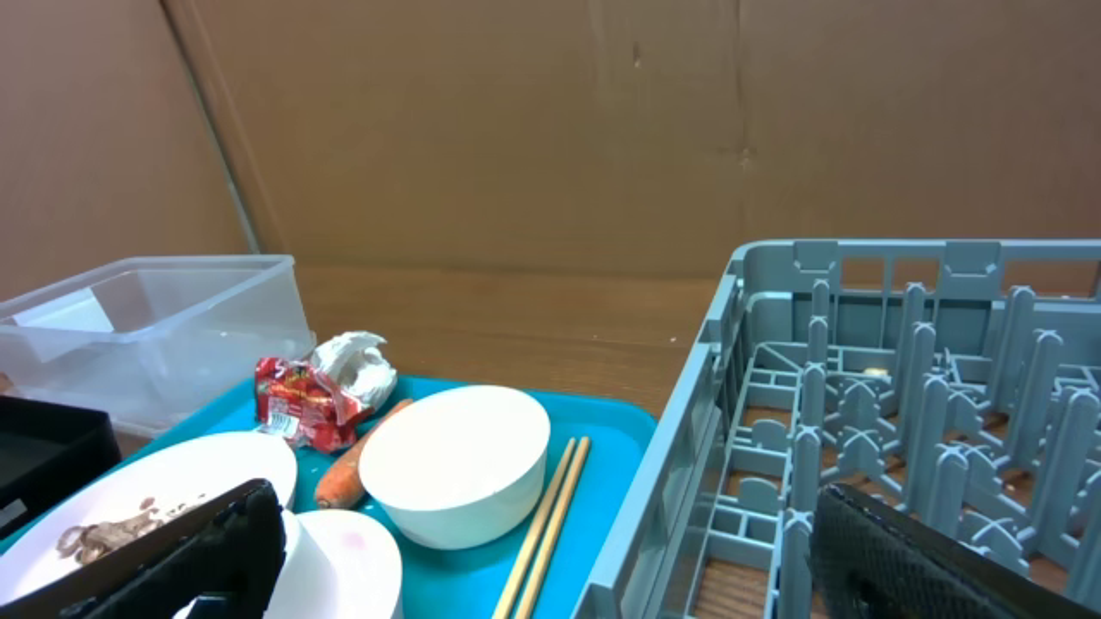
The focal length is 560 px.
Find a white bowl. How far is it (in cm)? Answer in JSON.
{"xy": [453, 461], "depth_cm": 34.7}
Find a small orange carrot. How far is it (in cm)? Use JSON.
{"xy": [338, 492], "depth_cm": 35.8}
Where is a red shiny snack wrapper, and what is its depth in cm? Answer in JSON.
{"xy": [307, 413], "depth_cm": 45.6}
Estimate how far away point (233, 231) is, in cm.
102.6
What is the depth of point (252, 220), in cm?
97.8
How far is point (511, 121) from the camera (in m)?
0.658
